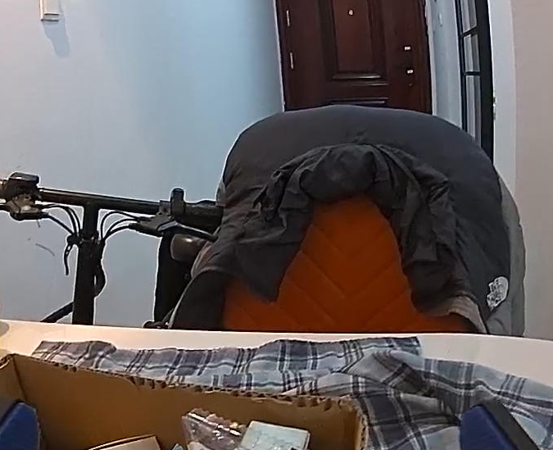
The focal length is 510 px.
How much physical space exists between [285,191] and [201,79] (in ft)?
6.12

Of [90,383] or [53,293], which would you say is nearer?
[90,383]

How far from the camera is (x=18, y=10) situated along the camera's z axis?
1.12m

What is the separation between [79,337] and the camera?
49.4 cm

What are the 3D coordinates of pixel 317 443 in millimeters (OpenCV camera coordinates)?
(20, 99, 213)

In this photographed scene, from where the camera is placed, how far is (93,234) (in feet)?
2.58

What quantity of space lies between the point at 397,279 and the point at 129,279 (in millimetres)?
1227

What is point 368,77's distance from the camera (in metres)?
3.90

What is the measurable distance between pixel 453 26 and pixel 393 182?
105.14 inches

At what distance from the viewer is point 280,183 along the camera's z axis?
683mm

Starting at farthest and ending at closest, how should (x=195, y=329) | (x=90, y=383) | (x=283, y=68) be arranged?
(x=283, y=68) → (x=195, y=329) → (x=90, y=383)

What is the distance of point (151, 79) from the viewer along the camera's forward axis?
6.152 feet

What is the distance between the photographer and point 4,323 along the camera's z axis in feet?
1.75

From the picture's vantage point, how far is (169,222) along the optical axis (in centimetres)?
76.8

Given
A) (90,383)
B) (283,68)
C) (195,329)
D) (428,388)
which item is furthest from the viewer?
(283,68)

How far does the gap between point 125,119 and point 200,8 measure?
0.97 metres

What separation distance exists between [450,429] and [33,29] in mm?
1348

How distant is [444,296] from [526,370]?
0.787 ft

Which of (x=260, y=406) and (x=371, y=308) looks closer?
(x=260, y=406)

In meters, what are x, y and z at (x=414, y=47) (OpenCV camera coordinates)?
(1.104, -1.414, 3.745)

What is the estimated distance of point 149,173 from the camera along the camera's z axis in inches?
73.83

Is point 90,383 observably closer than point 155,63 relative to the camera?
Yes

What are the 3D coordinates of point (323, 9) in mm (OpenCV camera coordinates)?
(393, -1746, 3811)
